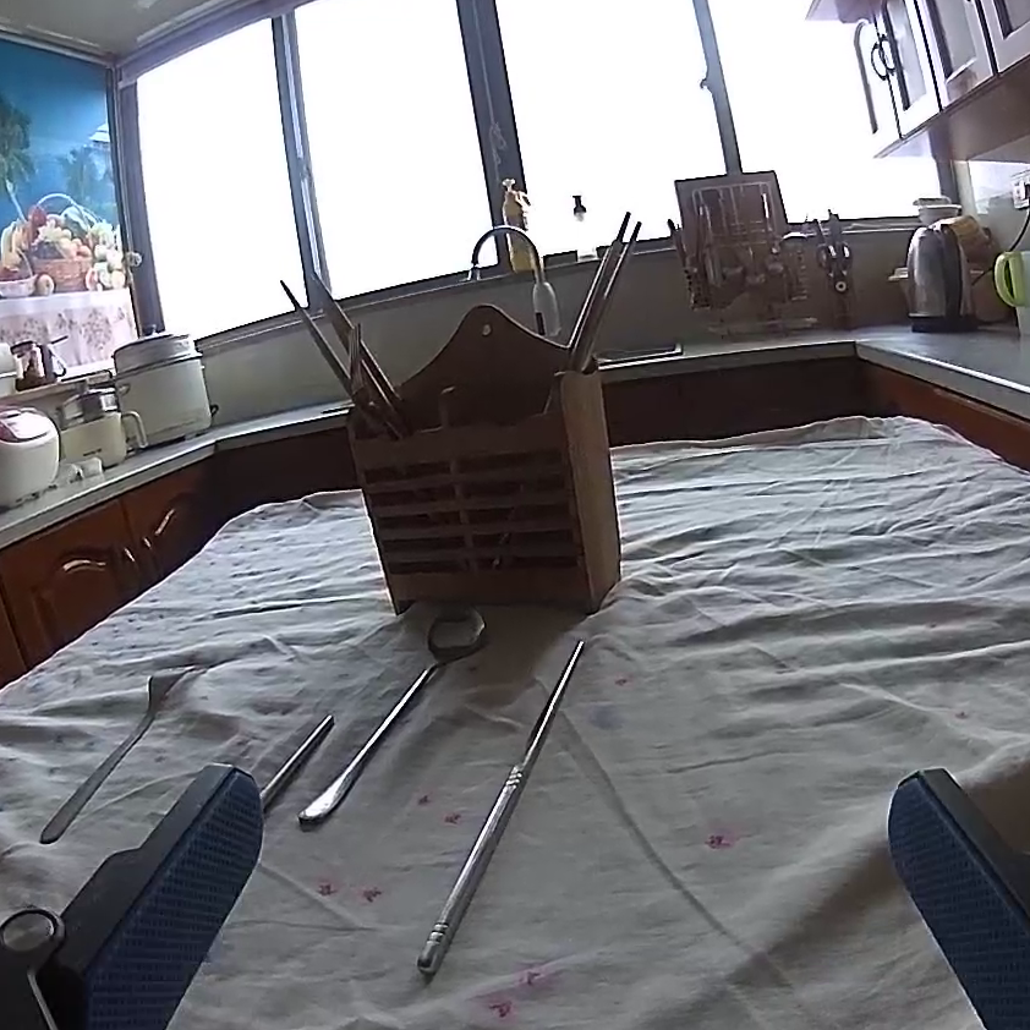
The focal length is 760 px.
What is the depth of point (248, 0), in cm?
187.2
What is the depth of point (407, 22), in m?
1.917
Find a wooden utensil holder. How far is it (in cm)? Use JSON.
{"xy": [497, 504], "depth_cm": 43.9}
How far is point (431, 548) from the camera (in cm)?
46.6
